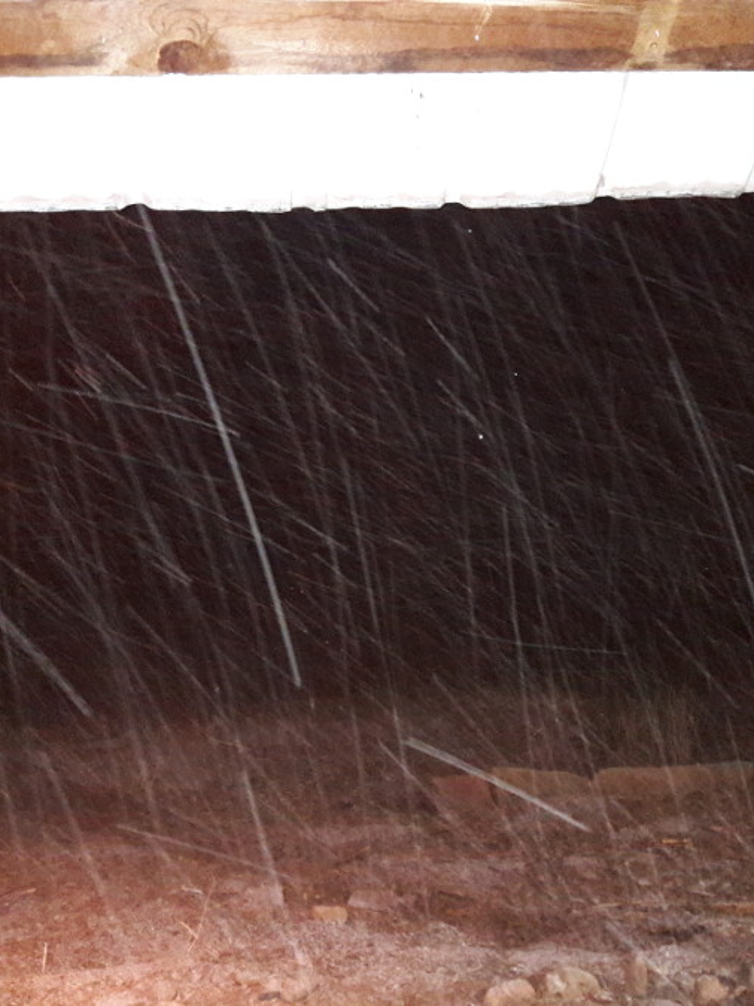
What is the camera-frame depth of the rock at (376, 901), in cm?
460.0
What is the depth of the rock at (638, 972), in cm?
380.0
